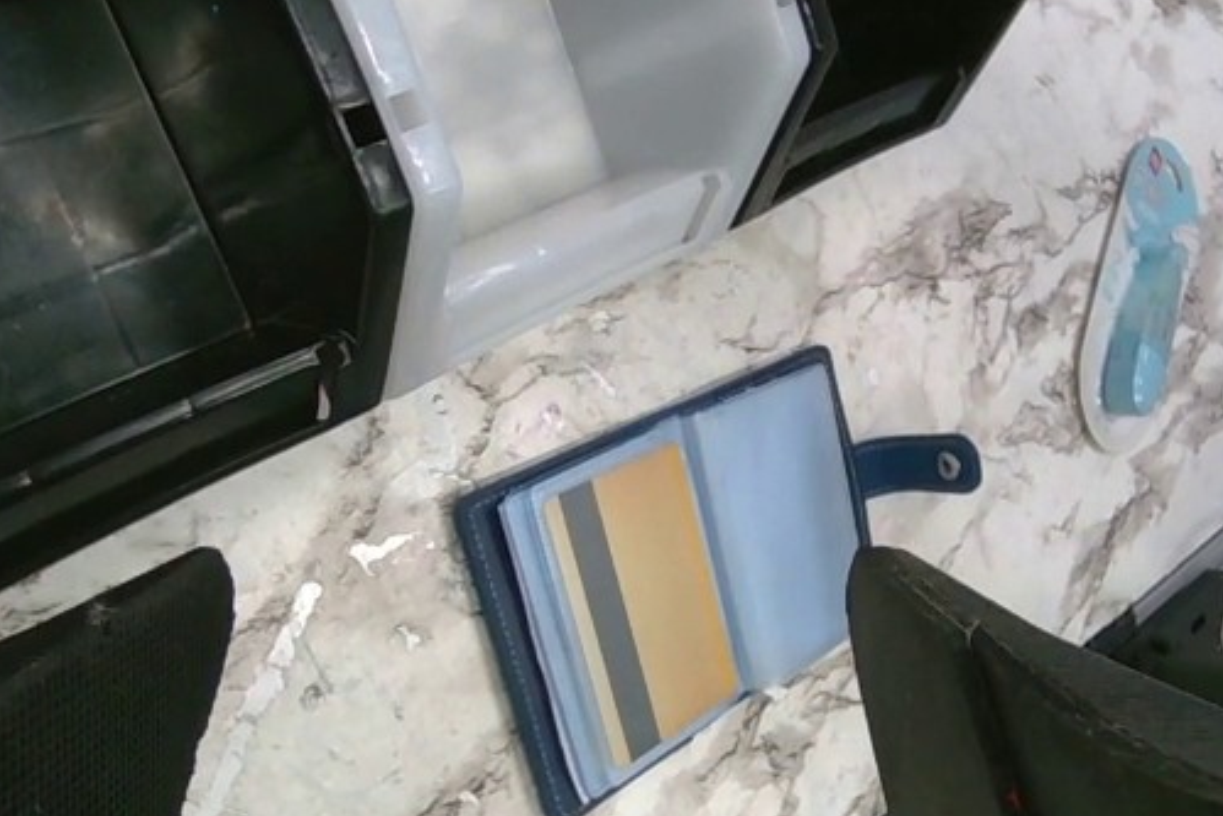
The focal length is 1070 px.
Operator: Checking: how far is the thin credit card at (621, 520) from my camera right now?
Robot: 315 millimeters
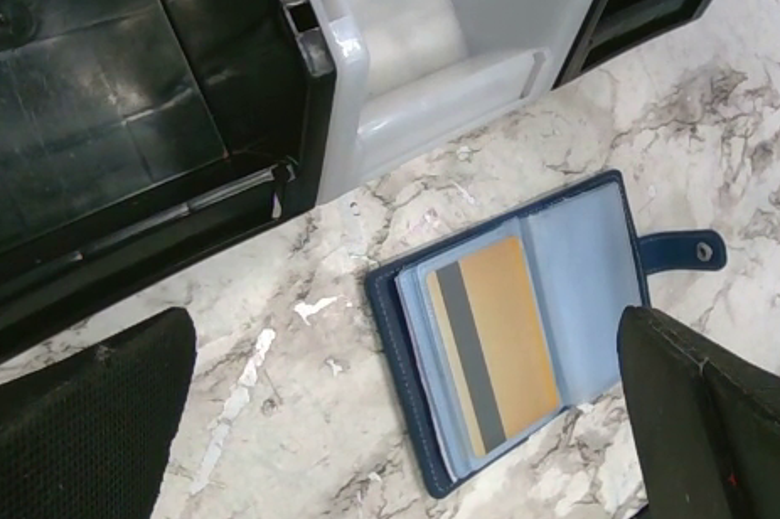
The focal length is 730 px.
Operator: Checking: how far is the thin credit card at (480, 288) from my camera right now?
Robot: 318 millimeters
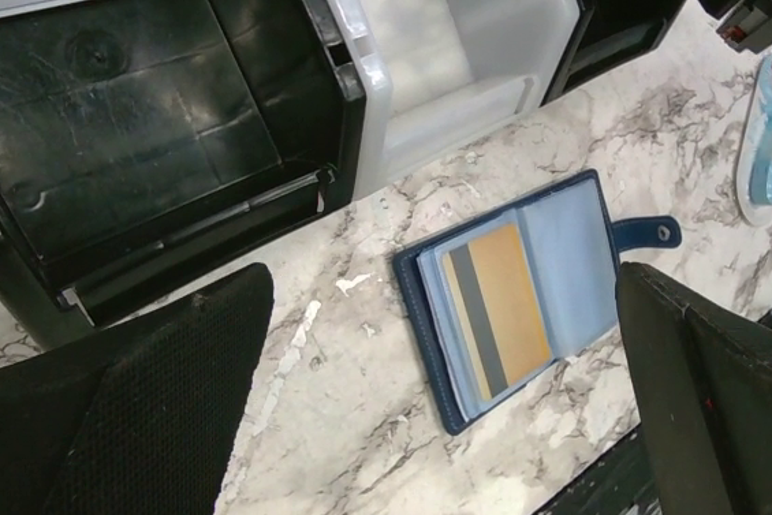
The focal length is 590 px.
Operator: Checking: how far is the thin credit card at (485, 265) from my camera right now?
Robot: 323 millimeters
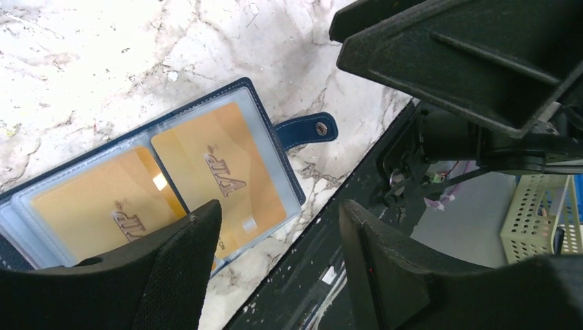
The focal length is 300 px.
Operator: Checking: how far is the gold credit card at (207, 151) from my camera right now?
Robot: 177 millimeters
